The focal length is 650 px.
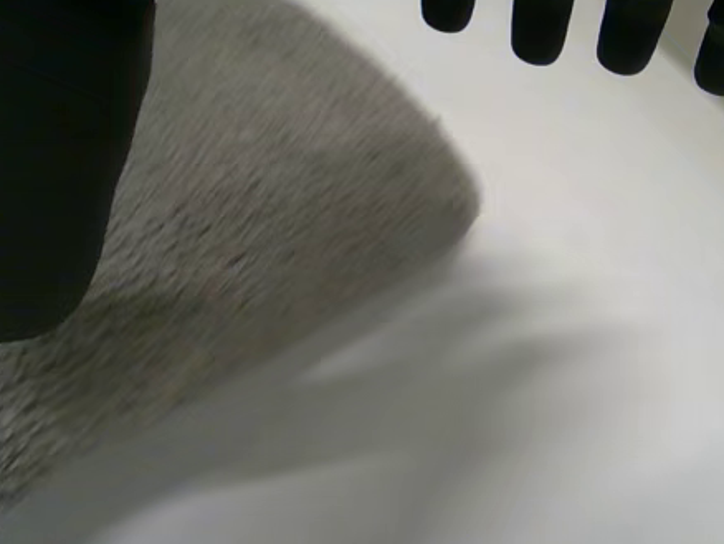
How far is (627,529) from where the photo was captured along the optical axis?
7.73 inches

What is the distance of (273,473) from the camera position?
16.8 cm

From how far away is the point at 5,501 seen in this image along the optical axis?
14.5 cm

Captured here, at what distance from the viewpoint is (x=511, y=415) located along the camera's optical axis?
21.3 cm

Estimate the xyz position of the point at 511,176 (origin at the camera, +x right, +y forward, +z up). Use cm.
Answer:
(7.6, 32.6, 4.8)

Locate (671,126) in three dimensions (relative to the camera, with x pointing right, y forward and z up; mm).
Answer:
(239, 486, 113)

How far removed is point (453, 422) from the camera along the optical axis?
7.93 inches

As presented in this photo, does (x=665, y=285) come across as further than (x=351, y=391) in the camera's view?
Yes

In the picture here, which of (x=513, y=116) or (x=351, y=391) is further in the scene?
(x=513, y=116)

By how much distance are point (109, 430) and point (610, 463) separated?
15.7 cm

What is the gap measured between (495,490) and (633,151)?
30.2 centimetres

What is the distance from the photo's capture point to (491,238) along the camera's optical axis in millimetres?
279

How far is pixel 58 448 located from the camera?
0.16m

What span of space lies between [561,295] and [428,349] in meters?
0.08

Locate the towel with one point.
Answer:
[230,245]

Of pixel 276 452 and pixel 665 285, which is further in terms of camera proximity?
pixel 665 285

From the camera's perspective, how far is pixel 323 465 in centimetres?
17.5

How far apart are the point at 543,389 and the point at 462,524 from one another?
68 mm
